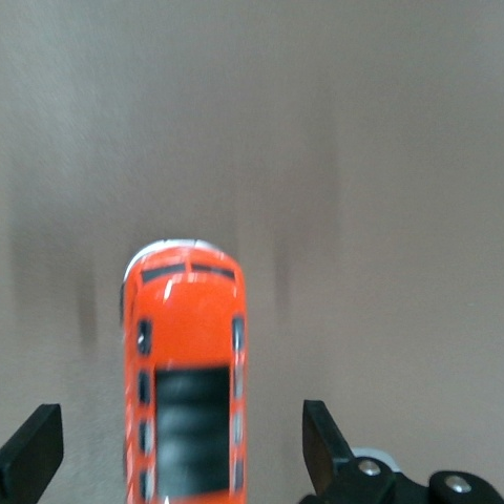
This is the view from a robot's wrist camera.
Along the viewing direction, how far away is the toy bus, in centimetres? Round it. Format: JSON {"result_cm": 15}
My hand camera: how far up or down to the toy bus from my aim, in centimetres? Round it. Format: JSON Positive means down. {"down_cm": -5}
